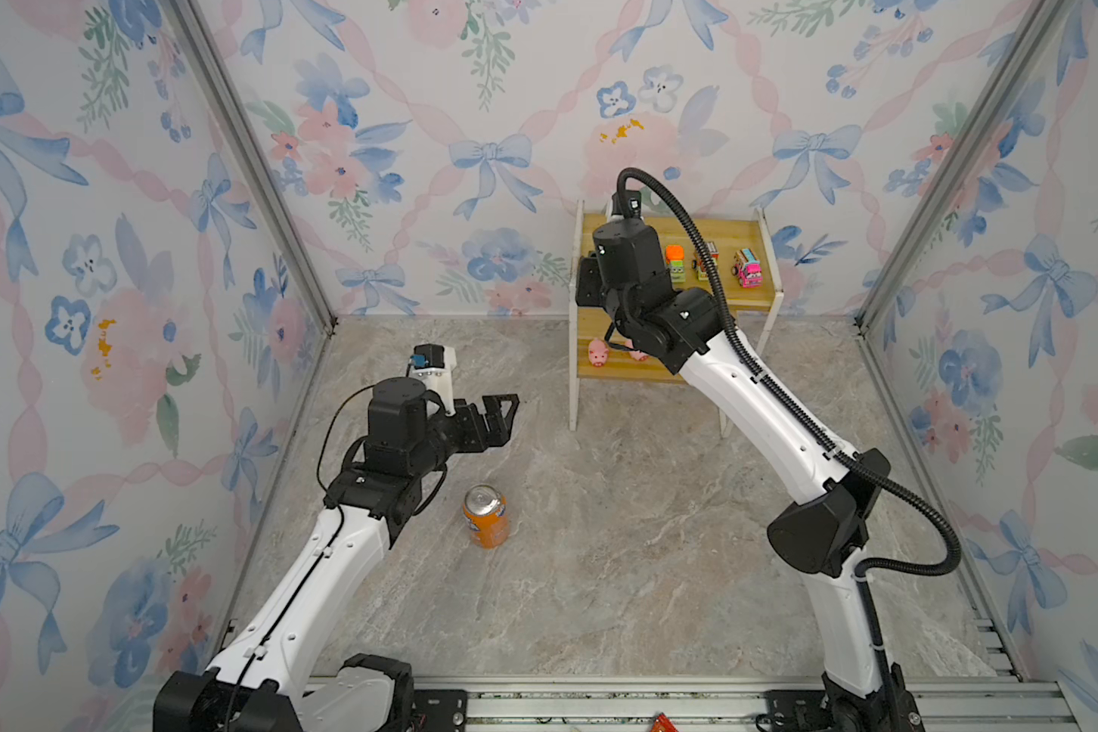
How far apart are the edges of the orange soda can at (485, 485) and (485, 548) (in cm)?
11.6
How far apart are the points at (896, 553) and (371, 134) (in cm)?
110.3
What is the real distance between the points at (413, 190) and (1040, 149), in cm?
98.9
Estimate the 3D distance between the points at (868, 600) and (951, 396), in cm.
58.7
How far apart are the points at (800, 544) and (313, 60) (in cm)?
94.2
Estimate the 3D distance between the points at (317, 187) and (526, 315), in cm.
48.1
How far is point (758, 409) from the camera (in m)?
0.543
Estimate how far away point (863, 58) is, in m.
0.860
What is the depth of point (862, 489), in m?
0.568
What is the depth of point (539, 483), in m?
0.985
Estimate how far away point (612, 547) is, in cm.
91.7
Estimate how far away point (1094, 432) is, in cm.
72.7
